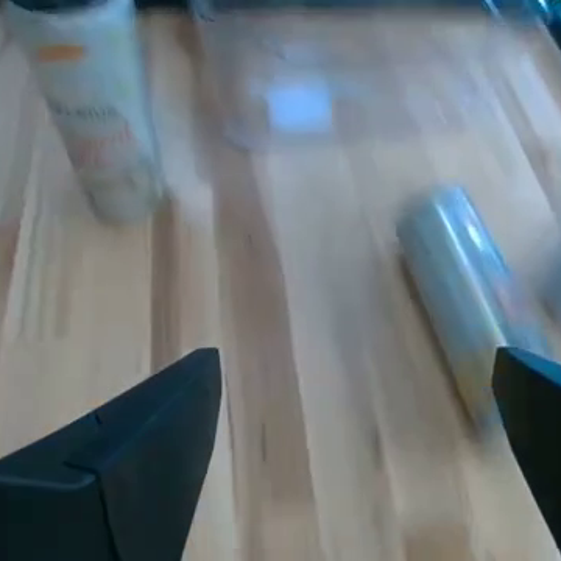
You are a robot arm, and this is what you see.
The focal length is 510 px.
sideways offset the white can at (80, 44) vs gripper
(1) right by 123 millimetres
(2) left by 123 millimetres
2
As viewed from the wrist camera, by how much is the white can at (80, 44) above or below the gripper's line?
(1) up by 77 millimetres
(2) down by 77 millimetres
1
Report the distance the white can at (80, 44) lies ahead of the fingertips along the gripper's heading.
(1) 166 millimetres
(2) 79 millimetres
1
